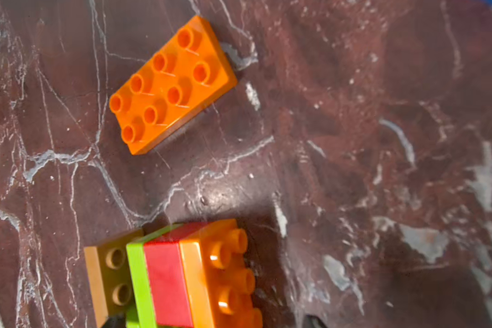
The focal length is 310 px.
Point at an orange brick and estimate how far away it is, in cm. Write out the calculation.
Location: (186, 76)
Edges: (119, 124), (219, 47)
Span in the image = sqrt((219 - 119)^2 + (124 - 47)^2) = 126 px
Real span: about 6.2 cm
Depth = focal length * real span / span in the image = 310 * 6.2 / 126 = 15.3 cm
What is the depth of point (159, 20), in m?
0.15
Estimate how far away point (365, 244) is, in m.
0.13
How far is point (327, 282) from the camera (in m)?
0.13
